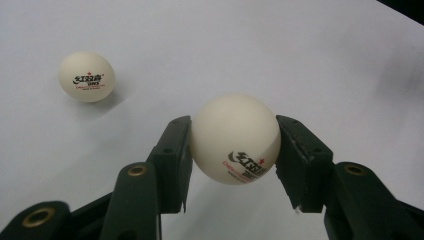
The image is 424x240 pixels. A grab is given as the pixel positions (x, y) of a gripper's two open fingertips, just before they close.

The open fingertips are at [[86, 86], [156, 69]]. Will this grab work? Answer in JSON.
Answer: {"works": false, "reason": "finger_hits_object"}

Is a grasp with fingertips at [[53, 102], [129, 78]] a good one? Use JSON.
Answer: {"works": true}

